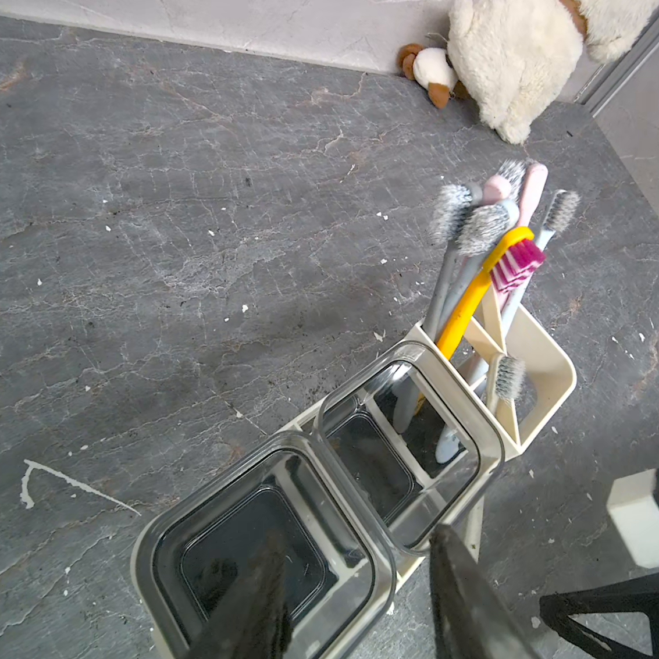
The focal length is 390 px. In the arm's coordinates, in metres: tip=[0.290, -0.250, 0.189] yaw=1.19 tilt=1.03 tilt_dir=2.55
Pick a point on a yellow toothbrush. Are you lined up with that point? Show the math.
Yellow toothbrush: at (462, 313)
Going straight down, the gripper lands at: (265, 567)
Offset right in the picture ≈ 0.073 m
Offset up in the picture ≈ 0.108 m
Picture right, in the arm's axes = (cos(yaw), sin(yaw)) = (cos(1.19), sin(1.19)) = (0.372, 0.928)
Picture up, in the arm's axes = (-sin(yaw), cos(yaw)) = (-0.928, 0.372)
Move = offset right × picture right + offset up × picture up = 0.073 × (0.372, 0.928) + 0.108 × (-0.928, 0.372) = (-0.073, 0.108) m
Target = tip + move = (0.290, -0.250) + (-0.073, 0.108) = (0.217, -0.142) m
Length of the move = √((-0.073)² + 0.108²) = 0.130 m
Lined up (within 0.02 m)? 0.130 ≥ 0.02, so no
